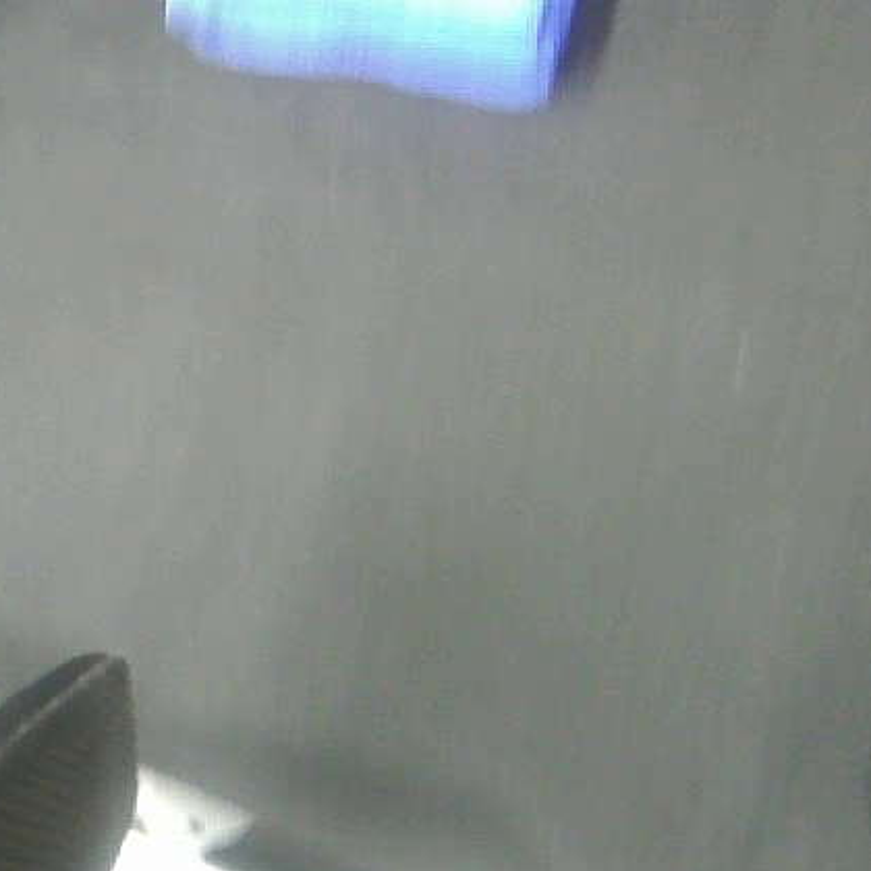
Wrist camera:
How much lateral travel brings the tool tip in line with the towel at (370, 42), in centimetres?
About 4.9 centimeters to the left.
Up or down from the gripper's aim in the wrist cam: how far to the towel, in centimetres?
I'd say 8.1 centimeters up.
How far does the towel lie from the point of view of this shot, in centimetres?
Approximately 44.0 centimeters.
